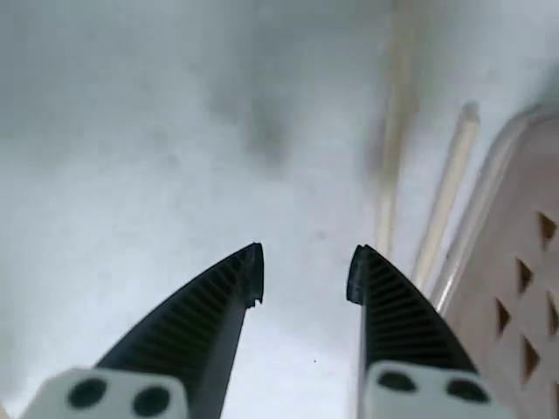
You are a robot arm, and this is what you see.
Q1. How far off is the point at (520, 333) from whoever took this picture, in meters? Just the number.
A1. 0.120

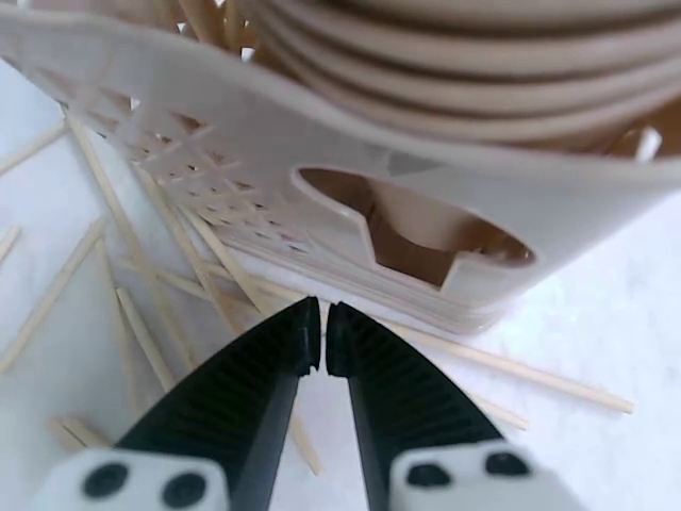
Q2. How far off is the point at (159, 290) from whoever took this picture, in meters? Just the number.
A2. 0.231

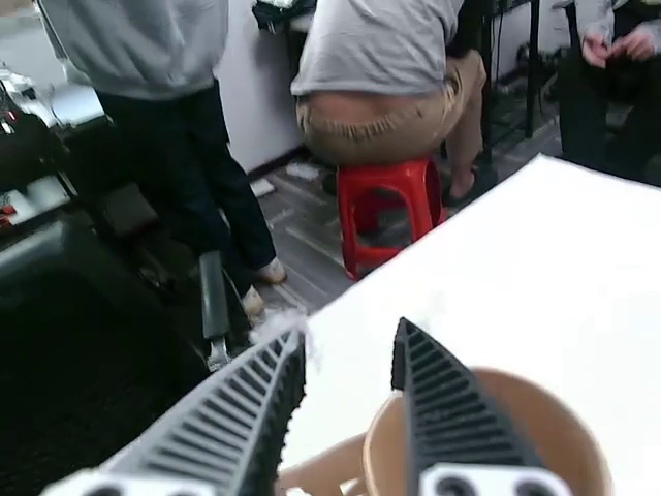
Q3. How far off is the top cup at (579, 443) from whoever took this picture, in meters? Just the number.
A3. 0.155

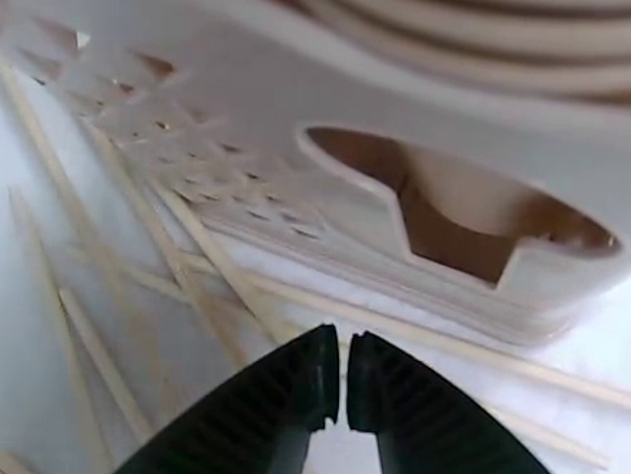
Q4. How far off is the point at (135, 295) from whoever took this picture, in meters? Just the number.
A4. 0.242

